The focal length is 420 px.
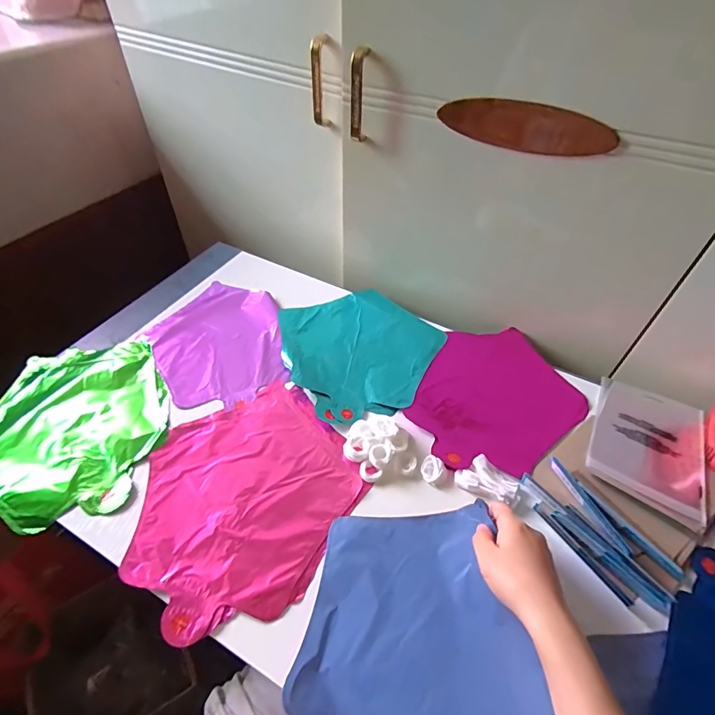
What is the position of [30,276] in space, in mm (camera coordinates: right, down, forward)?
(-732, -181, 941)

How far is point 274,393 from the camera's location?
562 mm

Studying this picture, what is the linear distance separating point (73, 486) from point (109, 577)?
1.784 feet

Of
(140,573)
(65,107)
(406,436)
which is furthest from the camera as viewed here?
(65,107)

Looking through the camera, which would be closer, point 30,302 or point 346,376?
point 346,376

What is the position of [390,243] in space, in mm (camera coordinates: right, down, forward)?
(53, -183, 674)

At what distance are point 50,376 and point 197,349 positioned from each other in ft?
0.664

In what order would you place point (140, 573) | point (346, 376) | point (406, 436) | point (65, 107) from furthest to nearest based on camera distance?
1. point (65, 107)
2. point (346, 376)
3. point (406, 436)
4. point (140, 573)

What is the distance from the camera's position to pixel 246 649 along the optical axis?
0.370 metres

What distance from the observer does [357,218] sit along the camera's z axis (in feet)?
2.171

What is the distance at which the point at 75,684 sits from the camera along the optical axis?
0.775 meters

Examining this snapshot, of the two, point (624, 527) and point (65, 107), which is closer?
point (624, 527)

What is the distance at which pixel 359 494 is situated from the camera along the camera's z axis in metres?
0.470

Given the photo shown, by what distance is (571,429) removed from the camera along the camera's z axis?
0.537 m

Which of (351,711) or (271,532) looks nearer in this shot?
(351,711)

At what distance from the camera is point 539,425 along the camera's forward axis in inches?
21.42

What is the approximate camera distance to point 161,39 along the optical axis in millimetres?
856

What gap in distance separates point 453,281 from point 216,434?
17.52 inches

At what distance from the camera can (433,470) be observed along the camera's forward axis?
48.3 cm

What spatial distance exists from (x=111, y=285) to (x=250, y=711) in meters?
1.144

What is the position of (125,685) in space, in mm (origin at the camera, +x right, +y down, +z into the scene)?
(-446, 630, 807)

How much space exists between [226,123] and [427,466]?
3.479 ft

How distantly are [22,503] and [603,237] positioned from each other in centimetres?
82.9
